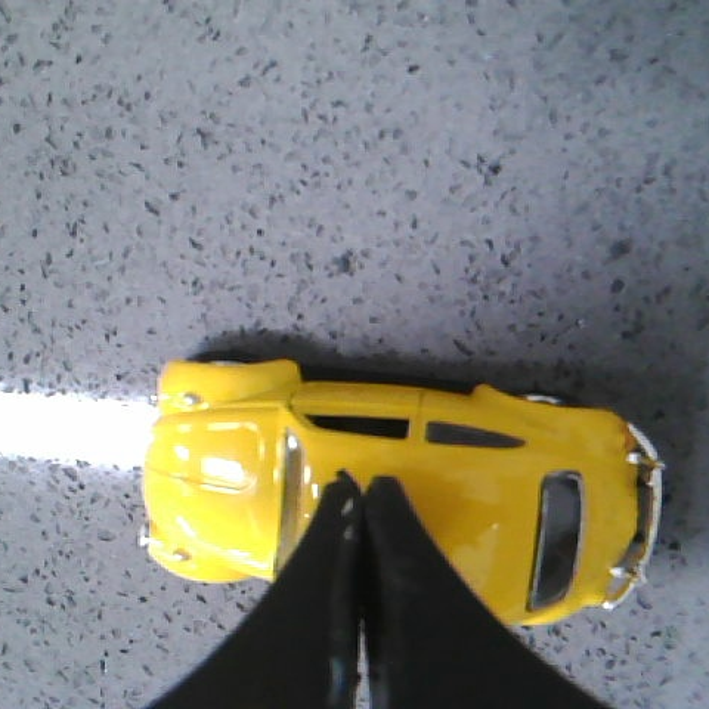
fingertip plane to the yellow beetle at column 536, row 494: 1.5 cm.
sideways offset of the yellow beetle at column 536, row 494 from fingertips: Right: 3.1 cm.
